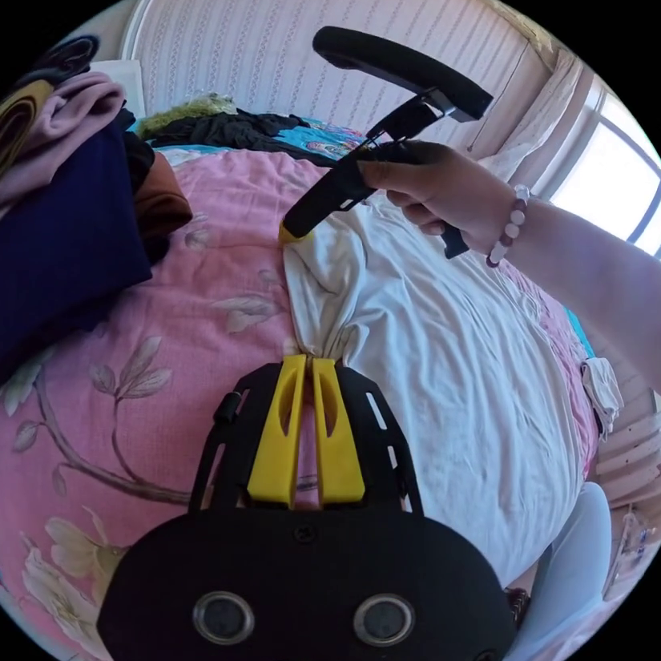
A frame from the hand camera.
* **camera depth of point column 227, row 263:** 8.2 in
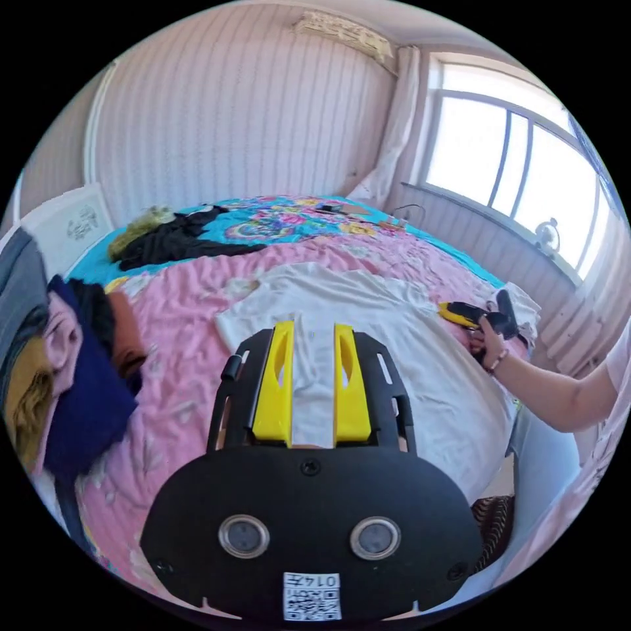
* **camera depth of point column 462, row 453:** 8.1 in
